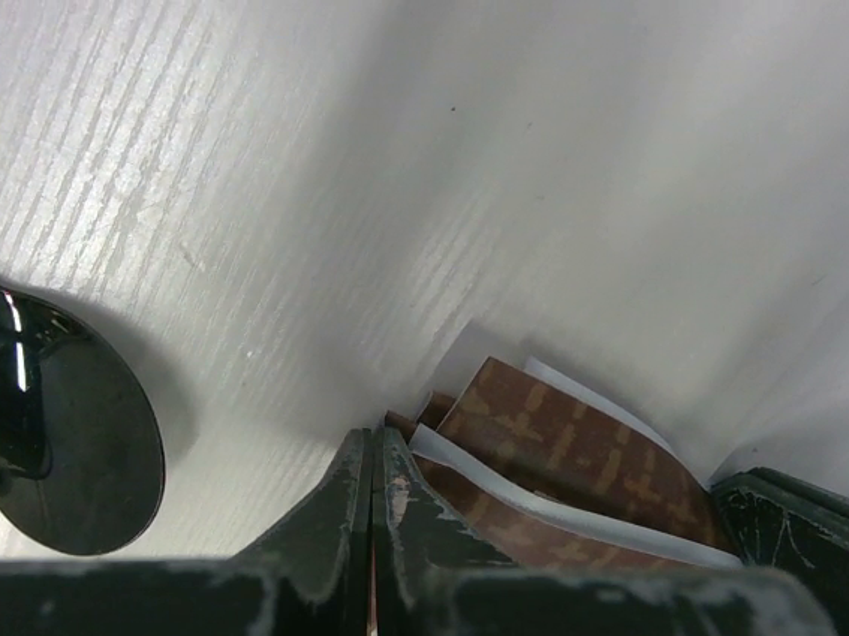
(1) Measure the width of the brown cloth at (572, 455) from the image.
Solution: ~2.1 cm
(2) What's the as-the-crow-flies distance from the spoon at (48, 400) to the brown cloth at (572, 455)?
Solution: ~10.9 cm
